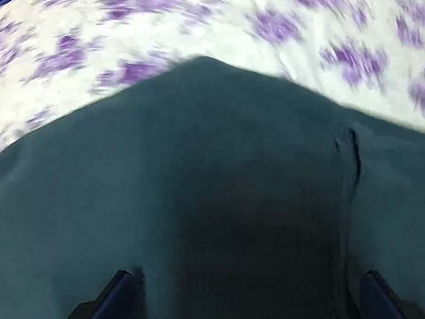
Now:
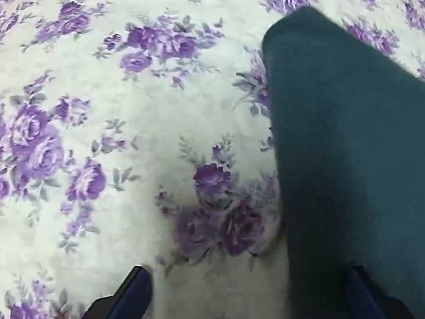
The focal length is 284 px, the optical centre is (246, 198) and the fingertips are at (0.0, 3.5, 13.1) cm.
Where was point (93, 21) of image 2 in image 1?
[87, 56]
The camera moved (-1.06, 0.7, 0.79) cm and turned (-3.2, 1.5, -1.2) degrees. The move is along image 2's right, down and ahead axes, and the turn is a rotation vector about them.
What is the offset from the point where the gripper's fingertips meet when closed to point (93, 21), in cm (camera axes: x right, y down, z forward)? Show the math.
In image 1: (87, 56)
Lens distortion: too large to triangulate
Estimated depth ≈ 13.7 cm
Right of the camera ≈ -9.9 cm
Down from the camera ≈ -11.4 cm
Offset = (right, down, depth) - fingertips = (-9.9, -11.4, 13.7) - (0.0, 3.5, 13.1) = (-9.9, -14.9, 0.6) cm
Between the fingers? no
